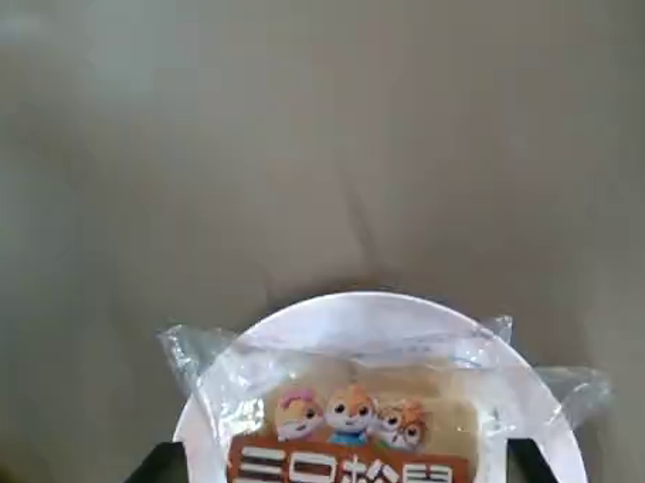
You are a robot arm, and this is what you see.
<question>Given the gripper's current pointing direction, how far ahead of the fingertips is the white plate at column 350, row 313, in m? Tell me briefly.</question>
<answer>0.096 m ahead.</answer>
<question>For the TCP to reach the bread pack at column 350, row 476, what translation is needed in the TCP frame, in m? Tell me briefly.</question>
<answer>0.001 m to the left, 0.013 m down and 0.005 m forward to get there.</answer>
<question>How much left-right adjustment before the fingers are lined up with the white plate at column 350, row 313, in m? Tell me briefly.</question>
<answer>Estimate: 0.006 m to the left.</answer>
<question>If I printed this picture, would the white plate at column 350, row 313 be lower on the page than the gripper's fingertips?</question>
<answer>No.</answer>
